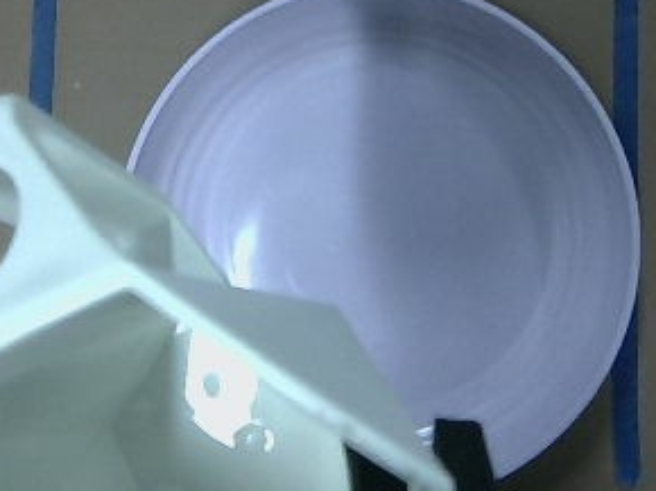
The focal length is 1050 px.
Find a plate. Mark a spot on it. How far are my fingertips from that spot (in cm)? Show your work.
Where the fingertips would meet: pixel (426, 472), depth ≈ 16.0 cm
Plate: pixel (381, 150), depth ≈ 42.0 cm
Ahead = object depth - fingertip depth = 42.0 - 16.0 = 26.0 cm
Right of the fingertips ≈ 0.1 cm
Down from the fingertips ≈ -3.5 cm
Distance = sqrt(ahead^2 + right^2 + down^2) = sqrt(26.0^2 + 0.1^2 + (-3.5)^2) = 26.2 cm
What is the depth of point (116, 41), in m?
0.432
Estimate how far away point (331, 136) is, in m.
0.421
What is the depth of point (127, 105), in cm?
43.0
